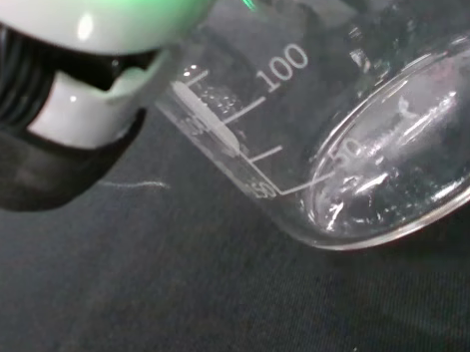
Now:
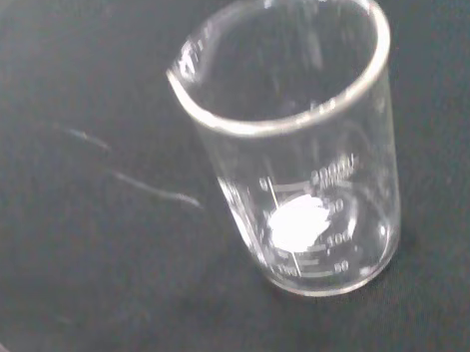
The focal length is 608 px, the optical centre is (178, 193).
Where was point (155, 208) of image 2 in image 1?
[116, 205]
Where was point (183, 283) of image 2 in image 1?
[128, 289]
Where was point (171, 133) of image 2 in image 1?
[150, 118]
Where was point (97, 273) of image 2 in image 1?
[37, 300]
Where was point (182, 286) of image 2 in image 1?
[126, 293]
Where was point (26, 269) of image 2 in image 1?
out of view
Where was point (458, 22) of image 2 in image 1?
out of view
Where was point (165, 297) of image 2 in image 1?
[103, 313]
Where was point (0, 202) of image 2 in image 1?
out of view
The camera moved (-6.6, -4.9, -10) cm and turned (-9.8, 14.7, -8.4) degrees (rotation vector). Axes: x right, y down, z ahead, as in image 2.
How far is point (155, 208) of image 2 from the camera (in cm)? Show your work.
Same point in image 1: (116, 205)
Lens distortion: small
With the camera's turn undone = (116, 205) rotated by (9.8, -14.7, 8.4) degrees = (-45, 75)
Disparity in x = -45 − 155 = -200 px
Pixels from centre = -45 − 178 = -223 px
Depth = (focal length × move right − pixels from centre × move ahead) / disparity = (608 × (-6.6) − (-223) × (-10)) / (-200) = (-4012.8 − 2230) / (-200) = -6242.8 / (-200) = 31.2 cm
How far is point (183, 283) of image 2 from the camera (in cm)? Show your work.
Same point in image 1: (128, 289)
Lens distortion: small
With the camera's turn undone = (128, 289) rotated by (9.8, -14.7, 8.4) degrees = (-41, 166)
Disparity in x = -41 − 183 = -224 px
Pixels from centre = -41 − 178 = -219 px
Depth = (focal length × move right − pixels from centre × move ahead) / disparity = (608 × (-6.6) − (-219) × (-10)) / (-224) = (-4012.8 − 2190) / (-224) = -6202.8 / (-224) = 27.7 cm
